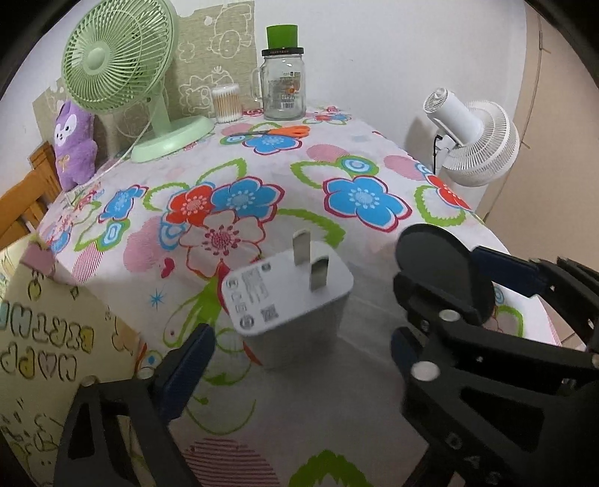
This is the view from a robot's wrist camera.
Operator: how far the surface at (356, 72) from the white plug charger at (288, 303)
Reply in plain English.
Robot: Estimated: 606mm.
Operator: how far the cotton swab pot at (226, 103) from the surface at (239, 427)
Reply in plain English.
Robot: Estimated: 483mm.
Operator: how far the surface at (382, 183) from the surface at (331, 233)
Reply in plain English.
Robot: Estimated: 98mm.
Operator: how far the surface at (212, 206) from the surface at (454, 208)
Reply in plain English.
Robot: Estimated: 244mm.
